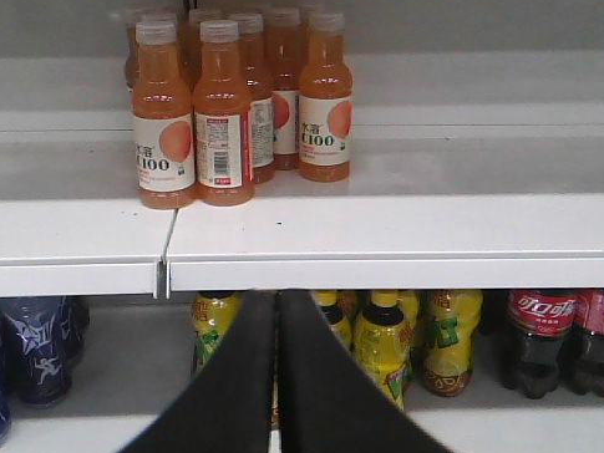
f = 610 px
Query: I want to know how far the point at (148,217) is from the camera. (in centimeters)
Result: 65 centimeters from the camera.
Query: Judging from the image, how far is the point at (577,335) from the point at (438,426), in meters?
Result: Somewhere around 0.22 meters.
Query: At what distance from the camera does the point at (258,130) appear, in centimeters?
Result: Approximately 70 centimeters.
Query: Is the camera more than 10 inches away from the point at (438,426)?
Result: Yes.
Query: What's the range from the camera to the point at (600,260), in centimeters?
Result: Roughly 60 centimeters.
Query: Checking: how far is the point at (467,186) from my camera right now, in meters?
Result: Approximately 0.74 meters.
